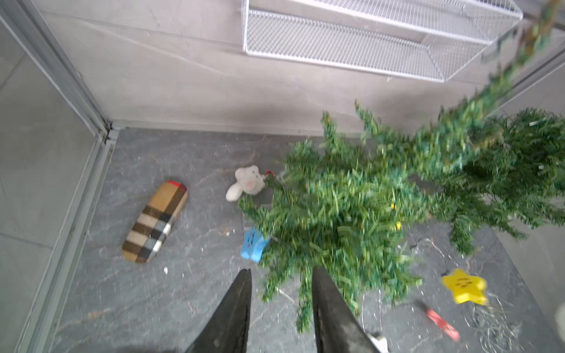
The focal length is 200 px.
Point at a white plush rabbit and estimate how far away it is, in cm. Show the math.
Location: (250, 183)
Edges: (230, 186), (264, 176)
Span in the image = √((264 − 230)² + (186 − 176)²) = 35 px
Physical span ≈ 8.7 cm
Depth = focal length × physical span / span in the image = 200 × 8.7 / 35 = 49.7 cm
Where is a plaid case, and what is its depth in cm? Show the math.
Location: (146, 238)
Edges: (141, 213), (169, 231)
Span in the image = √((169 − 141)² + (231 − 213)²) = 33 px
Physical span ≈ 6.3 cm
Depth = focal length × physical span / span in the image = 200 × 6.3 / 33 = 38.2 cm
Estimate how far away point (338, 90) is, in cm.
55.7
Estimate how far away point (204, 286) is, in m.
0.391
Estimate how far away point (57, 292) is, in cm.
34.8
